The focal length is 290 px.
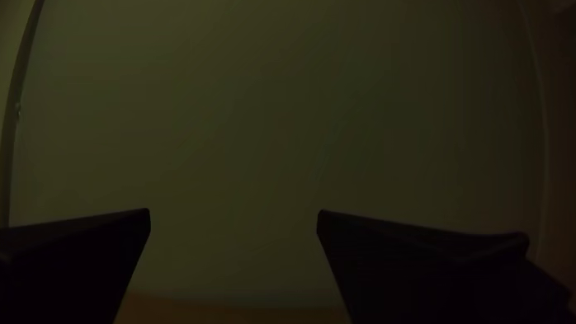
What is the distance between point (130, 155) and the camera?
554 mm

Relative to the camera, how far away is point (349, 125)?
64.8 cm

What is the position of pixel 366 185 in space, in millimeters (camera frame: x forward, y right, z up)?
(651, 186, -57)

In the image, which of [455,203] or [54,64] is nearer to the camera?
[54,64]

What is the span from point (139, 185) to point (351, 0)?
70.5 centimetres

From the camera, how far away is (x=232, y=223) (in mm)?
590

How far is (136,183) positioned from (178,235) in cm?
14.7

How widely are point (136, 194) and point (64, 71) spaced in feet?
1.227

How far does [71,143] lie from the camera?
52.5 centimetres

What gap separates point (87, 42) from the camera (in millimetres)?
535

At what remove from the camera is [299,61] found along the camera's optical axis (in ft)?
2.068

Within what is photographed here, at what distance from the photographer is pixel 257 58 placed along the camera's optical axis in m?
0.613

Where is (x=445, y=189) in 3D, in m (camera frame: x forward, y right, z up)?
(0.700, 0.438, -0.080)

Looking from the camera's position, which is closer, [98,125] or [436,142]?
[98,125]

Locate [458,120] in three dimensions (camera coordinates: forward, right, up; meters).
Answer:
(0.719, 0.504, 0.107)

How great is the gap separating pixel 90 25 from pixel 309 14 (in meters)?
0.565

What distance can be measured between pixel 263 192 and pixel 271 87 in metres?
0.230

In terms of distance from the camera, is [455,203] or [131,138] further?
[455,203]

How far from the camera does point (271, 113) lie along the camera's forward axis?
2.016 ft

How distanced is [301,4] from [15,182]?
889 mm

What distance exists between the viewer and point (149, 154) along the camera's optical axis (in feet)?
1.846
